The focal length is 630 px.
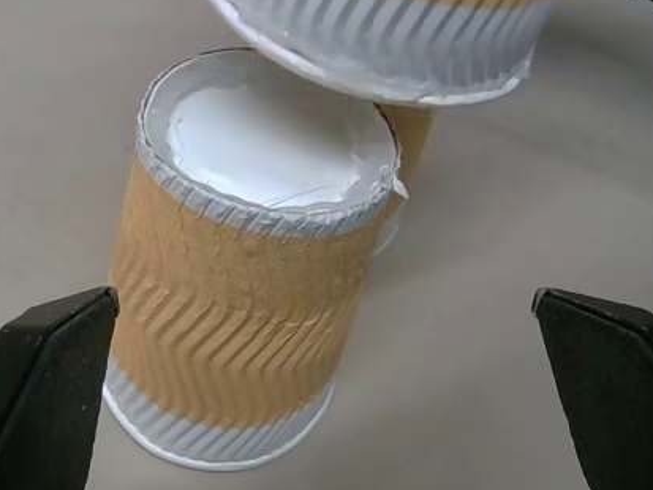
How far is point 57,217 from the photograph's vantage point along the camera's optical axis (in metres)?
0.203

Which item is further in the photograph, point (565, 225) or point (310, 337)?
point (565, 225)

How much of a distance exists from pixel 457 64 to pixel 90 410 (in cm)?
8.6

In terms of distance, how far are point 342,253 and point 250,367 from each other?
3.5 cm

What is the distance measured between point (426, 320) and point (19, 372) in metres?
0.162

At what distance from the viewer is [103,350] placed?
3.94 inches

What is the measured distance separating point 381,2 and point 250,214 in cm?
4.2

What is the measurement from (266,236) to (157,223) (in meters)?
0.023

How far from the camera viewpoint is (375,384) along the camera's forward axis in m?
0.191

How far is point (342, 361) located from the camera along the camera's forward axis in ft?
0.637

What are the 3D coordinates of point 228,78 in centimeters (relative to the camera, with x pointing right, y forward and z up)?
(-2.1, 13.4, 3.6)

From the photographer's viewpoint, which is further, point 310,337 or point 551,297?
point 310,337

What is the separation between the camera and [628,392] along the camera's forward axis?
0.081 metres

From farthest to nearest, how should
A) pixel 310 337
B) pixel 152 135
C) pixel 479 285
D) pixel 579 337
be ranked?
pixel 479 285
pixel 310 337
pixel 152 135
pixel 579 337

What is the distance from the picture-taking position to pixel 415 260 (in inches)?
9.08

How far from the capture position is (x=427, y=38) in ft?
0.362

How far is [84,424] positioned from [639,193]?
0.914 feet

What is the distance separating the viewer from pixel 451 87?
11.9 cm

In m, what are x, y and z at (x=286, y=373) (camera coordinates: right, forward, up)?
(-0.009, 0.142, -0.030)

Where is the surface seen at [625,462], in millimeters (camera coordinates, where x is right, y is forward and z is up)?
(38, 81, -28)

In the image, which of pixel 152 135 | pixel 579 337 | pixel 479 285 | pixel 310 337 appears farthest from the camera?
pixel 479 285

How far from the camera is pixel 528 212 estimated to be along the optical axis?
267 millimetres
